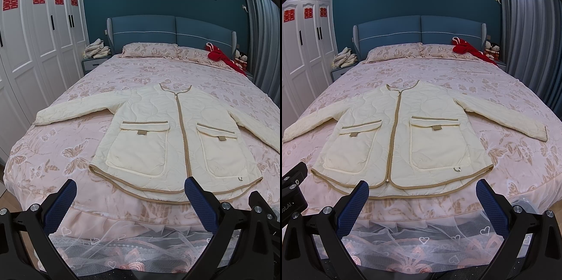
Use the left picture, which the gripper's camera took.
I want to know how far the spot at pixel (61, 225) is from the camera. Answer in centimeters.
I'd estimate 21.9 cm.
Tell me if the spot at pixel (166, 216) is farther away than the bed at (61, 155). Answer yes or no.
No.
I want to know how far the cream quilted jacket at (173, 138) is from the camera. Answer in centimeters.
The camera is 39.5 cm from the cream quilted jacket at (173, 138).
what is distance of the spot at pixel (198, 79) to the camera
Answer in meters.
About 0.826 m from the camera.
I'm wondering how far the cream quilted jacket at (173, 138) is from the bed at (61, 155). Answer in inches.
Around 14.0 in.
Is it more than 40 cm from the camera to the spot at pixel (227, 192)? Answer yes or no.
No.
